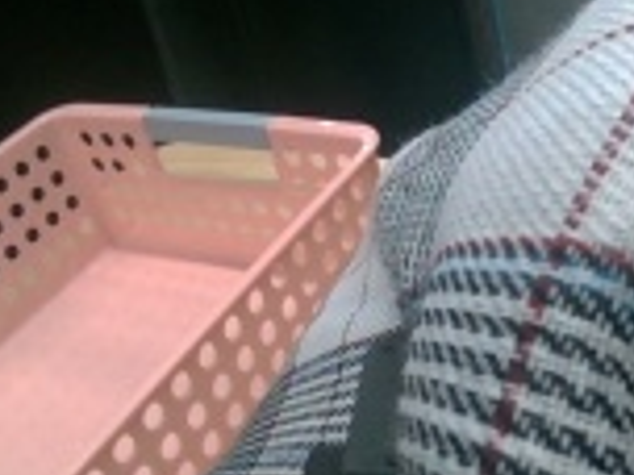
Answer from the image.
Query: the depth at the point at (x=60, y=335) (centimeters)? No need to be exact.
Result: 49cm
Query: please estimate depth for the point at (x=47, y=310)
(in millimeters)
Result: 509mm
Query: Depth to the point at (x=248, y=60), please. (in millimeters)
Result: 1550mm
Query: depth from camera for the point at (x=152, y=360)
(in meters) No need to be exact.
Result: 0.45m
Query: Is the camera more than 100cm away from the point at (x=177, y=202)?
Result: no
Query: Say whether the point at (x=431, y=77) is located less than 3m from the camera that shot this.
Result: yes
